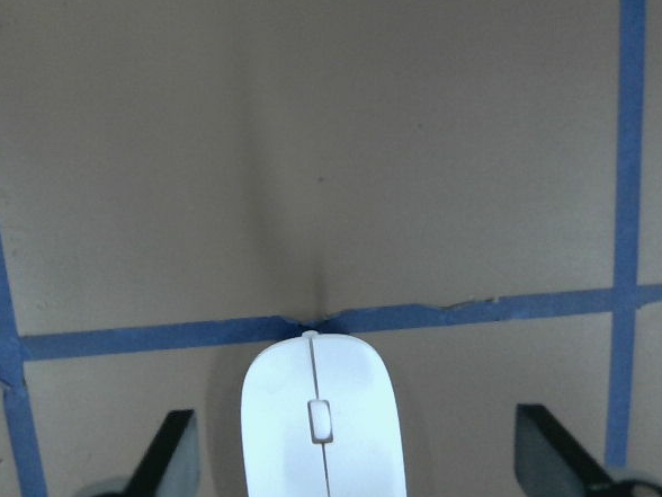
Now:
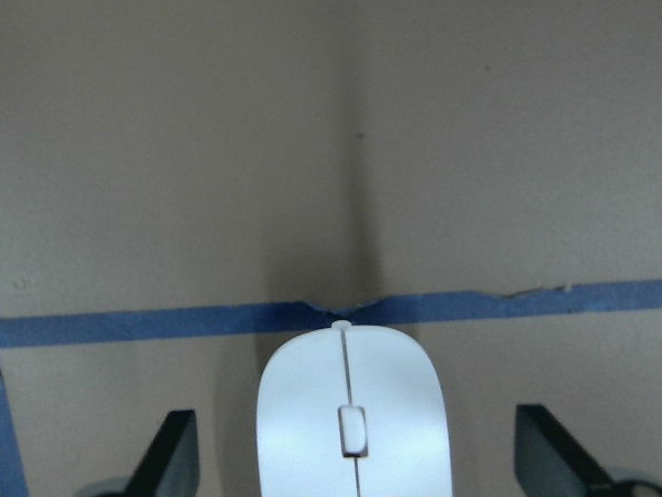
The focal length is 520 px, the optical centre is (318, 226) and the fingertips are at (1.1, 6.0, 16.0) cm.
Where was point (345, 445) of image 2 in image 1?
[314, 433]
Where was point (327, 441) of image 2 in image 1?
[299, 430]
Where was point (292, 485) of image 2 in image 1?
[270, 468]
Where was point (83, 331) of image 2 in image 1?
[95, 345]
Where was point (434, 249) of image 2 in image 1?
[384, 270]
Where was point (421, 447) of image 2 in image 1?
[377, 434]
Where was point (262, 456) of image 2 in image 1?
[246, 447]
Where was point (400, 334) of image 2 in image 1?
[358, 340]
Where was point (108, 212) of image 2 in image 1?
[117, 245]
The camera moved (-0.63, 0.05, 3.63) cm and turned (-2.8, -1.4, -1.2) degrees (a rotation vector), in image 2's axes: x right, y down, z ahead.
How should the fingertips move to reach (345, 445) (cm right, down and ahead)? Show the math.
Same point in image 1: (314, 433)
Lens distortion: small
Without the rotation = (314, 433) rotated by (2.8, 1.4, 1.2) degrees = (323, 404)
Shift in y = 404 - 445 = -41 px
Pixels from centre = 404 - 226 = 178 px
Depth = (focal length * move down - pixels from centre * move ahead) / shift = (520 * 0.05 - 178 * 3.63) / (-41) = (26 - 646.14) / (-41) = -620.14 / (-41) = 15.1 cm
Right of the camera = (x - centre x) * depth / focal length = (345 - 318) * 15.1 / 520 = 0.8 cm
Down from the camera = (y - centre y) * depth / focal length = (445 - 226) * 15.1 / 520 = 6.4 cm
From the fingertips = (right, down, depth) - fingertips = (0.8, 6.4, 15.1) - (1.1, 6.0, 16.0) = (-0.3, 0.4, -0.9) cm
Between the fingers? yes
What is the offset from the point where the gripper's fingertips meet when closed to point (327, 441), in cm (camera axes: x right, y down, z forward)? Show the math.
Same point in image 1: (299, 430)
Lens distortion: small
Without the rotation = (299, 430) rotated by (2.8, 1.4, 1.2) degrees = (308, 401)
Shift in y = 401 - 441 = -40 px
Pixels from centre = 401 - 226 = 175 px
Depth = (focal length * move down - pixels from centre * move ahead) / shift = (520 * 0.05 - 175 * 3.63) / (-40) = (26 - 635.25) / (-40) = -609.25 / (-40) = 15.2 cm
Right of the camera = (x - centre x) * depth / focal length = (327 - 318) * 15.2 / 520 = 0.3 cm
Down from the camera = (y - centre y) * depth / focal length = (441 - 226) * 15.2 / 520 = 6.3 cm
From the fingertips = (right, down, depth) - fingertips = (0.3, 6.3, 15.2) - (1.1, 6.0, 16.0) = (-0.8, 0.3, -0.8) cm
Between the fingers? yes
